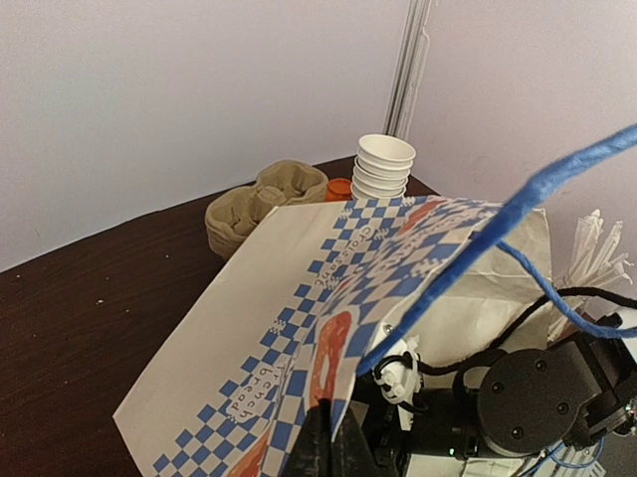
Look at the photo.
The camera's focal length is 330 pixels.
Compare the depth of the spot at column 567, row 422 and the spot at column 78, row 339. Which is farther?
The spot at column 78, row 339.
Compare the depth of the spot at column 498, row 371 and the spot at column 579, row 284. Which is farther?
The spot at column 579, row 284.
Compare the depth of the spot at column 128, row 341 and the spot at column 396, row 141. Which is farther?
The spot at column 396, row 141.
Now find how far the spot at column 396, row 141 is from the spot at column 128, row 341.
19.7 in.
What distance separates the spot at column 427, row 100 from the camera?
30.5 in.
